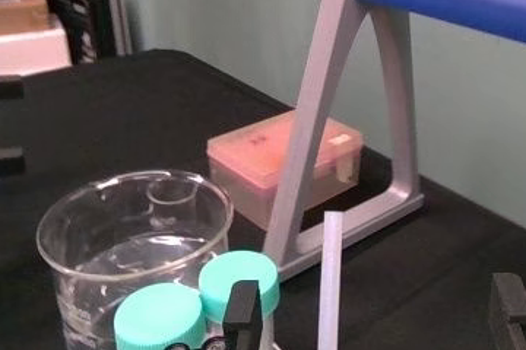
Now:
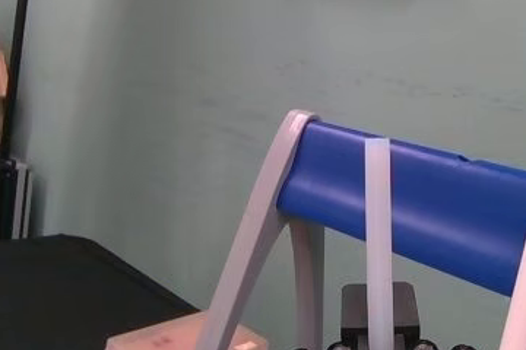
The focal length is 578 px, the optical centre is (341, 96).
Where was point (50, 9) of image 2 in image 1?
out of view
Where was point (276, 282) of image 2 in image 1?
[367, 77]
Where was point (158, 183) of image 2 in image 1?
out of view
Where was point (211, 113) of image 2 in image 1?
out of view
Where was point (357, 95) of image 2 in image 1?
out of view
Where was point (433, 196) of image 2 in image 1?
out of view
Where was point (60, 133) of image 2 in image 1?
out of view
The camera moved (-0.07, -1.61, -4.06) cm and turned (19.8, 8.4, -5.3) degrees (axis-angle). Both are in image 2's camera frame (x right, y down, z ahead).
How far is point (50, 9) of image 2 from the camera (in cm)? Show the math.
Same point in image 1: out of view, so can't triangulate
Estimated depth ≈ 169.8 cm
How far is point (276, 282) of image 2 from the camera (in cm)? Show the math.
Same point in image 1: (367, 77)
Lens distortion: small
Without the rotation = (367, 77) rotated by (-19.8, -8.4, 5.3) degrees = (272, 282)
Disparity in x = 272 − 276 = -4 px, too small to triangulate
Estimated depth ≈ 99.4 cm
